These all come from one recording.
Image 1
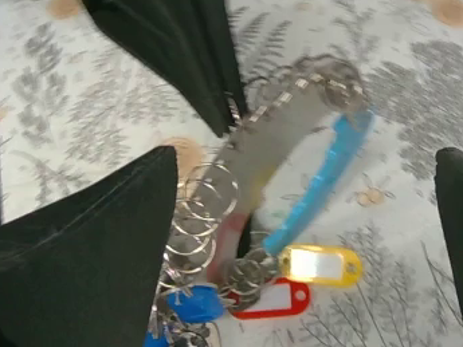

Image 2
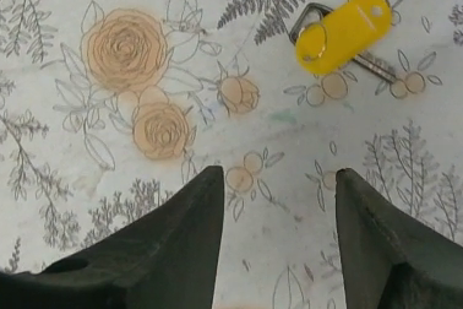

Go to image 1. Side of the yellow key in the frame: right.
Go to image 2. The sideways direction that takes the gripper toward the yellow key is right.
